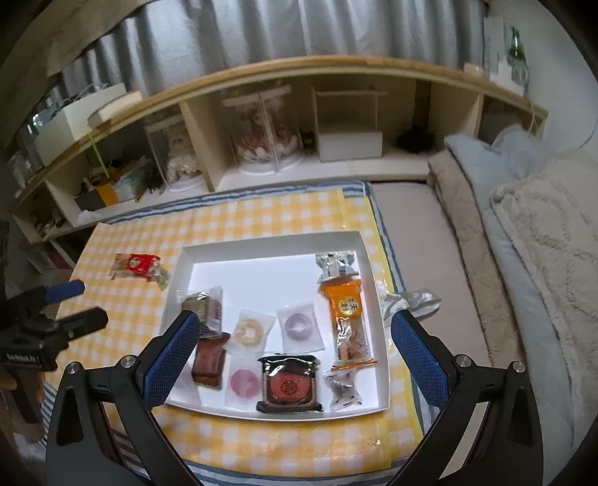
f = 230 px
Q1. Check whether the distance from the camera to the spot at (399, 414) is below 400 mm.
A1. Yes.

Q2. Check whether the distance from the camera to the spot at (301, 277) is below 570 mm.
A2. Yes.

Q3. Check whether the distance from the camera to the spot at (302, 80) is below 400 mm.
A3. No.

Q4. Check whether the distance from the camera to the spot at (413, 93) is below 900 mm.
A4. Yes.

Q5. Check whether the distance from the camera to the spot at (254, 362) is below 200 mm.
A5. No.

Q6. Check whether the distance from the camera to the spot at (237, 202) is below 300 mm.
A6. No.

